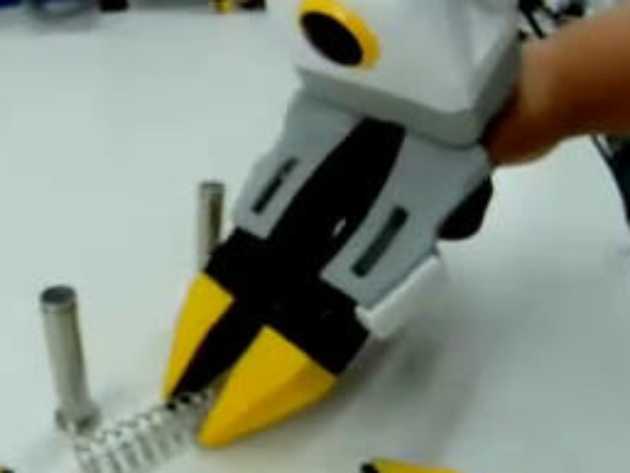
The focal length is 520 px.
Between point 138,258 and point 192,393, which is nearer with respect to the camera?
point 192,393

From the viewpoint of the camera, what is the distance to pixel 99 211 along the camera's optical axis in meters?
0.294

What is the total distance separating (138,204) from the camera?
1.022ft

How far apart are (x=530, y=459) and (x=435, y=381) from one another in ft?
0.184

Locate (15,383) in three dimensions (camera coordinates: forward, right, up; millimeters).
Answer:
(171, -113, -59)

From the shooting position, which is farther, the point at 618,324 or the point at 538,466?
the point at 618,324

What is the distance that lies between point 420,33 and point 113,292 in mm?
179

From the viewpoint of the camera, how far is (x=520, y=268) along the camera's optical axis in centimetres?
31.2

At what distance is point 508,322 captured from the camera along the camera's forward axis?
10.30 inches

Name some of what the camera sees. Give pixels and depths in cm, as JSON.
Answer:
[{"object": "spring", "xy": [133, 437], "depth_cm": 15.2}]

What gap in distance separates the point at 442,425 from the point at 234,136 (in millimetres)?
318

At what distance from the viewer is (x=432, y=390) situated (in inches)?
8.33

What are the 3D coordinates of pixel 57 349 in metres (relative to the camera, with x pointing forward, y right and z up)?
(0.139, -0.076, -0.035)

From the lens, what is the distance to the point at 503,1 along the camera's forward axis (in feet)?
0.455

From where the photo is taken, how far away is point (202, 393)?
0.594 feet

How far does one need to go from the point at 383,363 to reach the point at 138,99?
416 millimetres

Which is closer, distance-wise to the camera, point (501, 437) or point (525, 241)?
point (501, 437)

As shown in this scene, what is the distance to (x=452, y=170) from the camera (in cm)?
16.3
